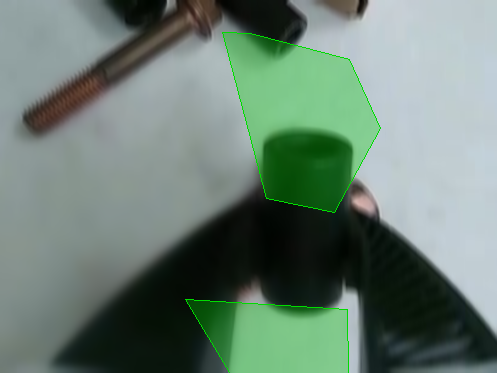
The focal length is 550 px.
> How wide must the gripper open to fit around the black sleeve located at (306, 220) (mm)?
20 millimetres
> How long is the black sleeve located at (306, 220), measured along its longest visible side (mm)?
45 millimetres
